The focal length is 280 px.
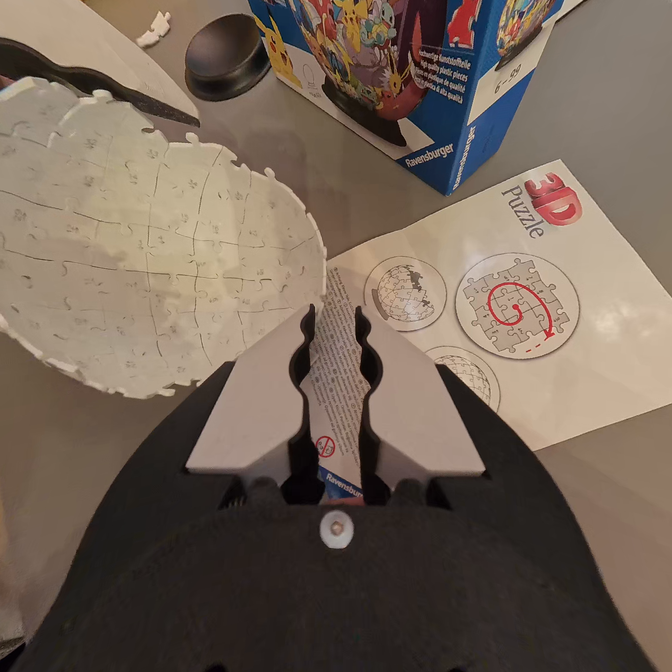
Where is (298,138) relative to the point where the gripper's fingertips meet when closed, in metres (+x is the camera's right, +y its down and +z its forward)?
(-0.030, -0.142, 0.071)

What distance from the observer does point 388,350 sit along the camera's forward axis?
101 millimetres

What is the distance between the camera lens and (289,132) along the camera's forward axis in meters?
0.227

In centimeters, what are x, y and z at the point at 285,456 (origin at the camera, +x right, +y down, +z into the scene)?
(-1.2, 2.9, 6.9)

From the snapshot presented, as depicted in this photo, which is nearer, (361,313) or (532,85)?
(361,313)

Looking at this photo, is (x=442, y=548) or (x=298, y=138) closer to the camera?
(x=442, y=548)

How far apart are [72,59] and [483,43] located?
14.8 cm

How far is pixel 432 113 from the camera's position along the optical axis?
0.147 m

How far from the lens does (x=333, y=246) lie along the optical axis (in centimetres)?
19.6

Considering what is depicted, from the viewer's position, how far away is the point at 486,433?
7.1 cm

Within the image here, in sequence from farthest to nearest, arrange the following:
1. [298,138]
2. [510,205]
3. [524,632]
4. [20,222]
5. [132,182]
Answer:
1. [298,138]
2. [510,205]
3. [132,182]
4. [20,222]
5. [524,632]

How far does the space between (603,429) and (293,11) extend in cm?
29.2

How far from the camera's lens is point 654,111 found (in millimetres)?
172

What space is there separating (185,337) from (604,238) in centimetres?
24.5

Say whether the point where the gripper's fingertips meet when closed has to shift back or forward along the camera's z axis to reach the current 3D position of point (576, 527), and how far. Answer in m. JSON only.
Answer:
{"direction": "back", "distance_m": 0.099}

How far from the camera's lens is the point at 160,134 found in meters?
0.124

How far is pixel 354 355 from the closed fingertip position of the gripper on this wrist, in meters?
0.037

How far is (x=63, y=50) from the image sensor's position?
0.316 ft

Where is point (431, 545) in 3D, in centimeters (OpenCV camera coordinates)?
(1.6, 3.5, 4.8)

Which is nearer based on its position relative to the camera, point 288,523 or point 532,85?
point 288,523

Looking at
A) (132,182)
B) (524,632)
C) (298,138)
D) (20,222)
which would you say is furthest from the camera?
(298,138)

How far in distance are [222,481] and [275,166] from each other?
23.2 centimetres

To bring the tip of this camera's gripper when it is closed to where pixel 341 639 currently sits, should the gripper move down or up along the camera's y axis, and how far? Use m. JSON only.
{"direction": "down", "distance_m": 0.056}

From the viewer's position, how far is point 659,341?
0.475ft

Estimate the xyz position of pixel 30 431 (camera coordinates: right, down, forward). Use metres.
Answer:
(-0.225, 0.070, 0.208)

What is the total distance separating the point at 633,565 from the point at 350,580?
169 millimetres

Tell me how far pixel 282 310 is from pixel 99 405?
0.158m
